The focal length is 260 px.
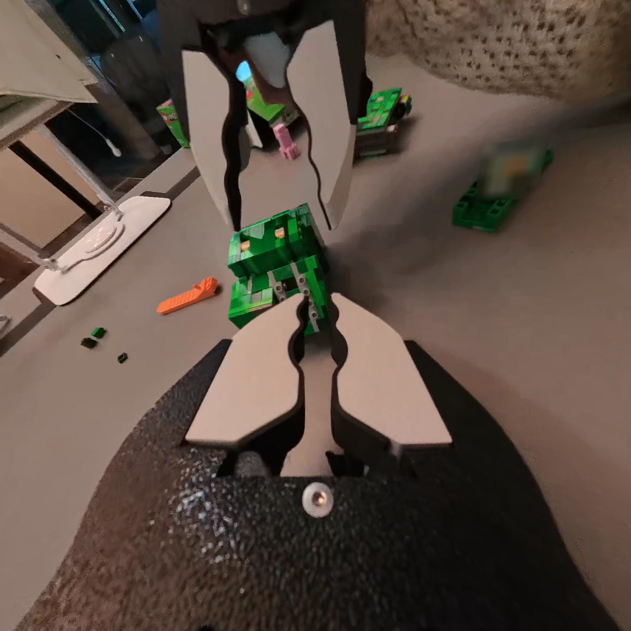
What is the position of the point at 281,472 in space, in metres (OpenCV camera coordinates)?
(-0.020, 0.093, 0.157)

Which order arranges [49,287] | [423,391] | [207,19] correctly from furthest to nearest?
1. [49,287]
2. [207,19]
3. [423,391]

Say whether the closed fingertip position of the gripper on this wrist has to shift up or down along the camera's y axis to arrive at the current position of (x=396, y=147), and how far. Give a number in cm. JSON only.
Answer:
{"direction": "up", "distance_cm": 18.7}

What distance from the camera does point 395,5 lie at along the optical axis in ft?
0.539

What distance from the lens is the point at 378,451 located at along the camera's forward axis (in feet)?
0.216

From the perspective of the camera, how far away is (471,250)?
19.7 centimetres

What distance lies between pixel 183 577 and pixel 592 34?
12.39 inches

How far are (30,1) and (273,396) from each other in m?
4.609

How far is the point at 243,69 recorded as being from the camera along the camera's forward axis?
449mm

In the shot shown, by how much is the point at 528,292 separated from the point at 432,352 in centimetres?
7.1

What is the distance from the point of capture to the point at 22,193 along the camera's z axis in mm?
2592

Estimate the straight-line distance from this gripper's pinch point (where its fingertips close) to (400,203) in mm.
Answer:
166

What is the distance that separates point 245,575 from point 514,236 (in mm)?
236

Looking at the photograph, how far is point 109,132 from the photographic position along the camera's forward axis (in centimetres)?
306.1

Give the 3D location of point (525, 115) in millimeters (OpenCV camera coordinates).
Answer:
(207, -198, 261)

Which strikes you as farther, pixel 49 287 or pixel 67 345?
pixel 49 287

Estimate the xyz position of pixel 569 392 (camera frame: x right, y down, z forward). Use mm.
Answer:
(127, 39, 132)

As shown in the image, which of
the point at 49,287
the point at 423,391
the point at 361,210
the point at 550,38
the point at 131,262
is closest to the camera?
the point at 423,391

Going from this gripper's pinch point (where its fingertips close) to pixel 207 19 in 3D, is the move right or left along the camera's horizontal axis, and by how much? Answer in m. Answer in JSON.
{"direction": "left", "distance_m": 0.052}

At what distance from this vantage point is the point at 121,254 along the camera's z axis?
39.6 cm

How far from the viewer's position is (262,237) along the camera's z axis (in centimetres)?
18.3

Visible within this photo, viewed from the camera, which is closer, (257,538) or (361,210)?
(257,538)

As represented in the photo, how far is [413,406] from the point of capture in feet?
0.236

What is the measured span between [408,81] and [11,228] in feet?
12.424

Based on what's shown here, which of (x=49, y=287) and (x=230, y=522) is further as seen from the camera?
(x=49, y=287)

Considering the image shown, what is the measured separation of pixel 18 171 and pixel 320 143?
3934 mm

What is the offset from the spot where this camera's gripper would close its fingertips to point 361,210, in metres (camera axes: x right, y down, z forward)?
(0.045, -0.096, 0.121)
